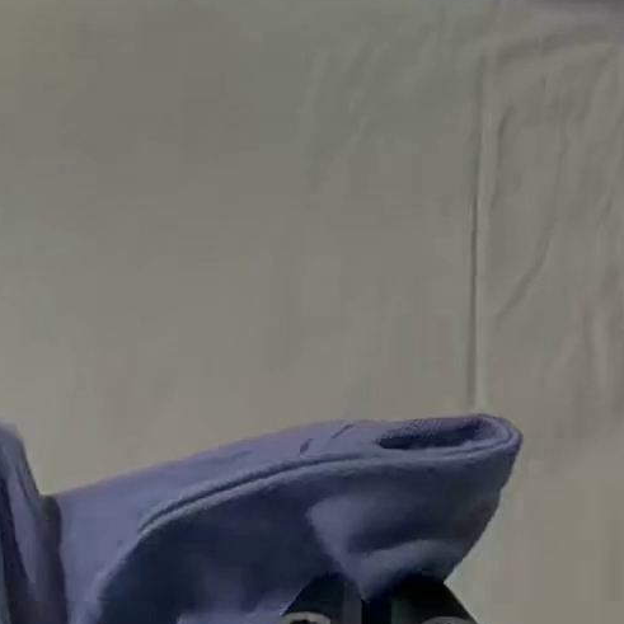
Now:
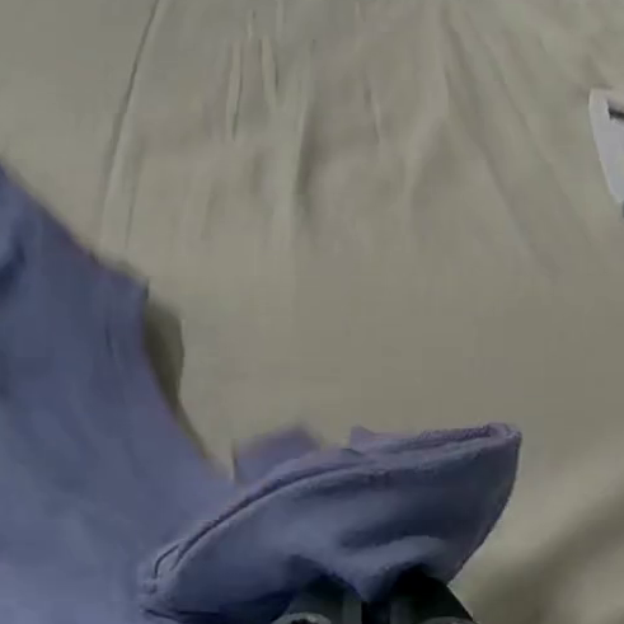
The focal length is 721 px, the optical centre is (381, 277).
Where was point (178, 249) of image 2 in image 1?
out of view
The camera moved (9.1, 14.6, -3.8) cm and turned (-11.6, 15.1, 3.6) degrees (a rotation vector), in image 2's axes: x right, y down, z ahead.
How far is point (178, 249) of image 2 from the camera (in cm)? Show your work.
Match in image 1: out of view, so can't triangulate
Depth ~ 28.1 cm
